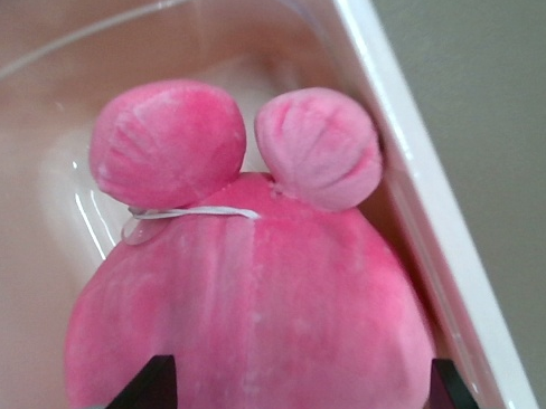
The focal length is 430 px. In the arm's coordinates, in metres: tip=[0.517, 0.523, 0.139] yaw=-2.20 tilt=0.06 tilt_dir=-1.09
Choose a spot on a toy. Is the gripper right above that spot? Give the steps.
Toy: pixel (256, 312)
Where the gripper would land: (308, 359)
Gap right in the image ~ -0.021 m
Gap up in the image ~ 0.020 m
Image right, in the arm's axes = (cos(yaw), sin(yaw)) = (cos(-2.20), sin(-2.20)) = (-0.589, -0.808)
Image up, in the arm's axes = (-sin(yaw), cos(yaw)) = (0.808, -0.589)
Move = gap right * image right + gap up * image up = -0.021 * (-0.589, -0.808) + 0.020 * (0.808, -0.589) = (0.029, 0.005) m
Goal = tip + move = (0.517, 0.523) + (0.029, 0.005) = (0.546, 0.528) m
Distance to move = sqrt(0.029**2 + 0.005**2) = 0.029 m
Lined up (within 0.02 m)? 0.029 >= 0.02, so no
